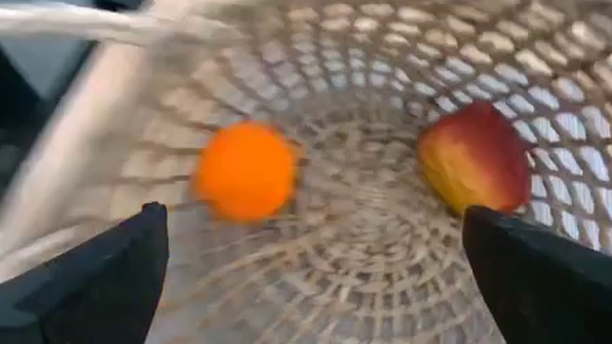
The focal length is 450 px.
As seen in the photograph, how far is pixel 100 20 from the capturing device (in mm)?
159

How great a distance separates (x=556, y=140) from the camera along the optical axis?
1.051ft

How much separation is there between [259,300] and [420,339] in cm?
12.0

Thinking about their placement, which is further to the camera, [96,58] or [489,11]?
[96,58]

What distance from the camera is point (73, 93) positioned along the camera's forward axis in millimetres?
406

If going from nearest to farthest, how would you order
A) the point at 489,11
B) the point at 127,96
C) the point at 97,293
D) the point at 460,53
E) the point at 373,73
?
the point at 97,293 < the point at 127,96 < the point at 489,11 < the point at 460,53 < the point at 373,73

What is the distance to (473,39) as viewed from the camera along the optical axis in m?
0.301

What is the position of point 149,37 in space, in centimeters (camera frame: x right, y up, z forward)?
(-6.1, 5.2, 16.8)

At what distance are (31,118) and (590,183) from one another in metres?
0.451

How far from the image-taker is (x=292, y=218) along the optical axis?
36.3 cm

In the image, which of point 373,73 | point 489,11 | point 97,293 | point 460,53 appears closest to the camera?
point 97,293

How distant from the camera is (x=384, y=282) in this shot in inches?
13.57

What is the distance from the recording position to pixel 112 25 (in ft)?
0.528

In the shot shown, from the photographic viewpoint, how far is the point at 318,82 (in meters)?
0.403

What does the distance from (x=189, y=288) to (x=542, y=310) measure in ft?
0.971

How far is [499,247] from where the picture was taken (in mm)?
95

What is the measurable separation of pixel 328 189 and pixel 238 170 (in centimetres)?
8.7

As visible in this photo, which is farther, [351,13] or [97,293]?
[351,13]

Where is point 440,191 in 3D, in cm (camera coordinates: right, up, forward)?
(10.2, -1.4, 34.8)

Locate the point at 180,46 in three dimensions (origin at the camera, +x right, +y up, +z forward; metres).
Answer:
(-0.053, 0.053, 0.182)

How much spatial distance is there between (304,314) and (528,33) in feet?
0.786

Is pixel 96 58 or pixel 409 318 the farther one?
pixel 96 58

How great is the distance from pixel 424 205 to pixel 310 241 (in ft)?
0.321
